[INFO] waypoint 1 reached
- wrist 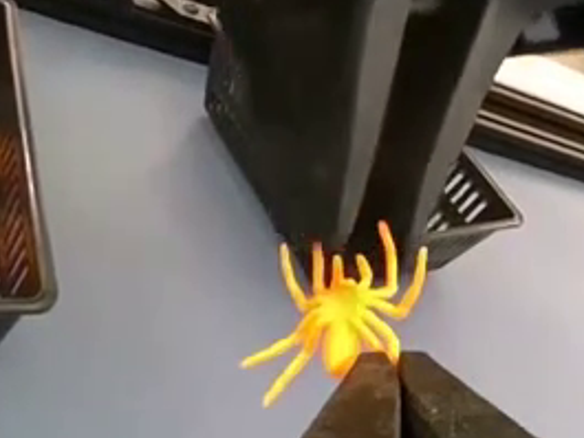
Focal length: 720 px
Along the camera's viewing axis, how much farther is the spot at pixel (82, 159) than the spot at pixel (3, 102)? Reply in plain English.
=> Close to 2.5 in.
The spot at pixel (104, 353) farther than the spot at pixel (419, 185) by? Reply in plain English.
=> 5.3 in more distance.
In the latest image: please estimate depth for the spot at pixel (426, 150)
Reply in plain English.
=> Its depth is about 5.2 in.
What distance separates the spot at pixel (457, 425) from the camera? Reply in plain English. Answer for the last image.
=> Roughly 3.0 in from the viewpoint.
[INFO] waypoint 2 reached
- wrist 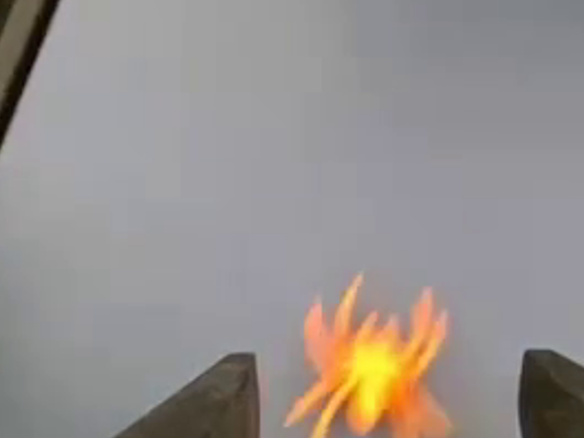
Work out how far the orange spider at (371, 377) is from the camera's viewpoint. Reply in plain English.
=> Roughly 5.3 in.
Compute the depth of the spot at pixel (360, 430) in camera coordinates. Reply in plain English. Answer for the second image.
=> Its depth is about 5.3 in.
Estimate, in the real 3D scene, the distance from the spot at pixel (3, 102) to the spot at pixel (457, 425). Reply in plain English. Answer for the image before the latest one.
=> About 9.2 in, straight-line.
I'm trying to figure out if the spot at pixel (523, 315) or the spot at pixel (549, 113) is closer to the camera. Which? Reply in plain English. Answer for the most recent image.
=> Pretty sure it's the spot at pixel (523, 315).
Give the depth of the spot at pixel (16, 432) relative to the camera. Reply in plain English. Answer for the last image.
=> Maybe 5.4 in.
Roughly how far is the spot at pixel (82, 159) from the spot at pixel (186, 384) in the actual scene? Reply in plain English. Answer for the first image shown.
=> My estimate is 4.7 in.
